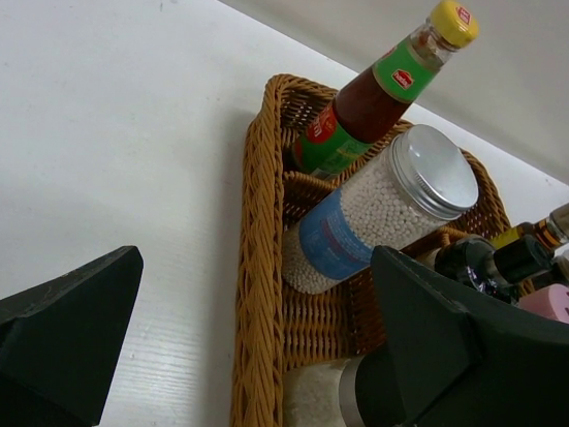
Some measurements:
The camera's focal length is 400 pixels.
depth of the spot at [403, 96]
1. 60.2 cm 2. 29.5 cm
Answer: 2.
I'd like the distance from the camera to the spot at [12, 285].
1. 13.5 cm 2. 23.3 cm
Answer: 2.
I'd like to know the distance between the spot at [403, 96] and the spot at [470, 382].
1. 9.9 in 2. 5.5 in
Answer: 1.
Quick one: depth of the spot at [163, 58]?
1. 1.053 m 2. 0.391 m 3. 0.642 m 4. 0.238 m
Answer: 2.
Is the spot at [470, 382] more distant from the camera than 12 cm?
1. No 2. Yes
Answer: 1.
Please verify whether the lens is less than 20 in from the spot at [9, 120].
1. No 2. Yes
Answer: 2.
